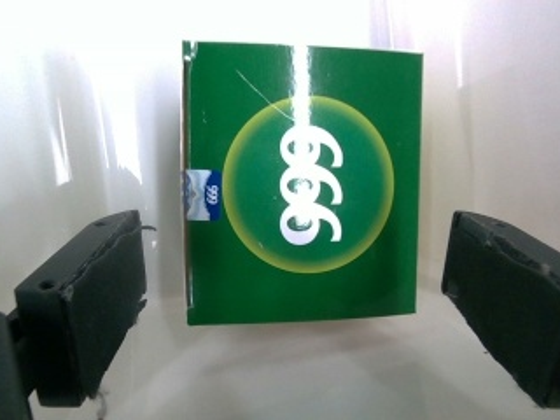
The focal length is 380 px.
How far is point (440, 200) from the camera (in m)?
0.207
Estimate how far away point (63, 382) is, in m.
0.068
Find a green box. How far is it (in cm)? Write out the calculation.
Position in the image: (301, 114)
Endpoints: (297, 319), (303, 46)
Span in pixels = sqrt((303 - 297)^2 + (319 - 46)^2) = 273 px
Physical span: about 8.5 cm
Depth = focal length * physical span / span in pixels = 380 * 8.5 / 273 = 11.8 cm
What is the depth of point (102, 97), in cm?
18.1
